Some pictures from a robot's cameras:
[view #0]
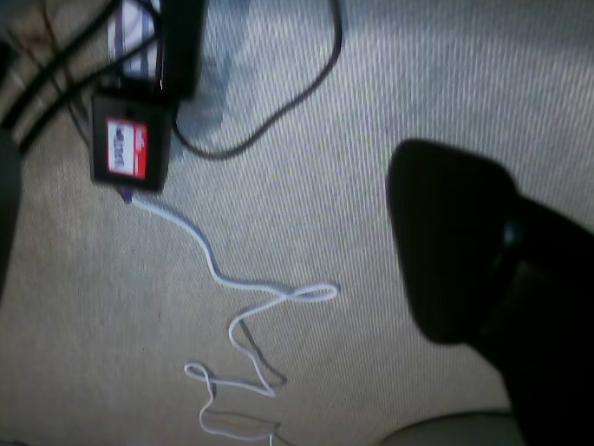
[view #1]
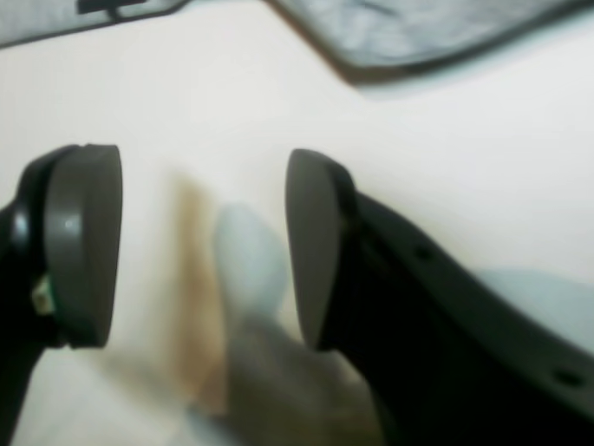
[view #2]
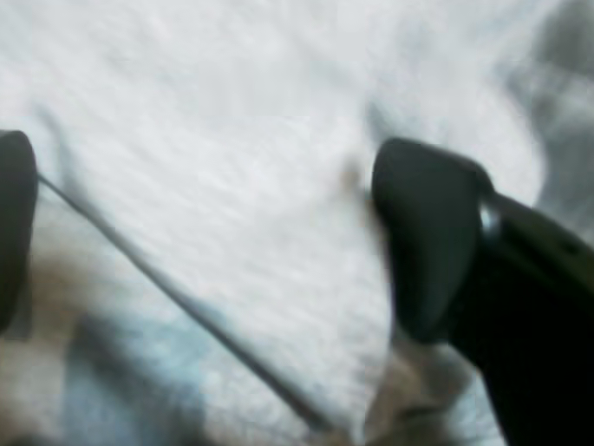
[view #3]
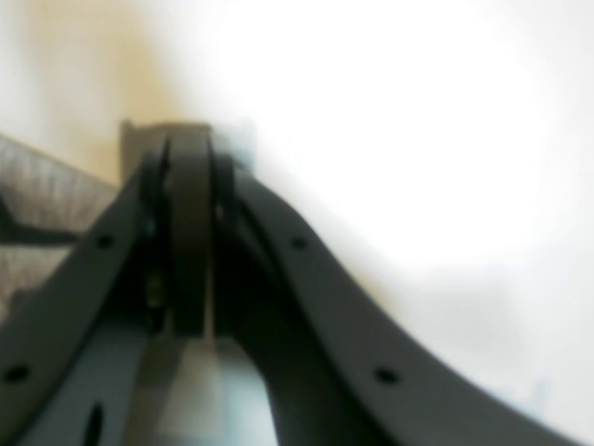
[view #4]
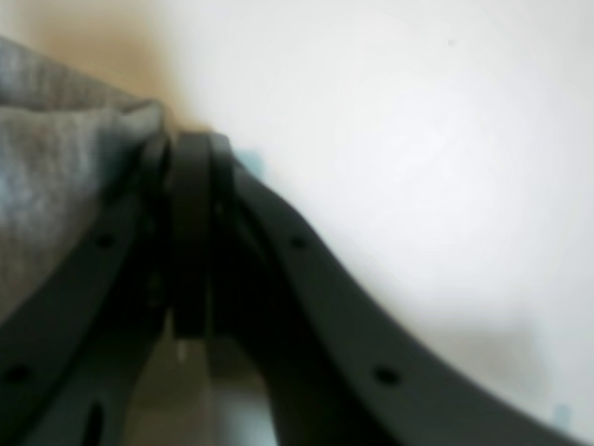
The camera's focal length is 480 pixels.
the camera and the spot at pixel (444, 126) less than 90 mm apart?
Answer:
no
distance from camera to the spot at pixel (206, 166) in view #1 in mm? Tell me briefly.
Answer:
Maybe 177 mm.
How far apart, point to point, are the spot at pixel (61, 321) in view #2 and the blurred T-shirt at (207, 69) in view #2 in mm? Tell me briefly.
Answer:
About 80 mm.
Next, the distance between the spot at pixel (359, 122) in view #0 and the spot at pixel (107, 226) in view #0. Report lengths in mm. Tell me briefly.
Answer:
427 mm
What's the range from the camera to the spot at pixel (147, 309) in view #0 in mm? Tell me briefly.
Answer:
That's 889 mm.
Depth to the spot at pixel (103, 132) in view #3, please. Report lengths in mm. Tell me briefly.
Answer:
The spot at pixel (103, 132) in view #3 sits about 113 mm away.
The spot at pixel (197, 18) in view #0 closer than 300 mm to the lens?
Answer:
no
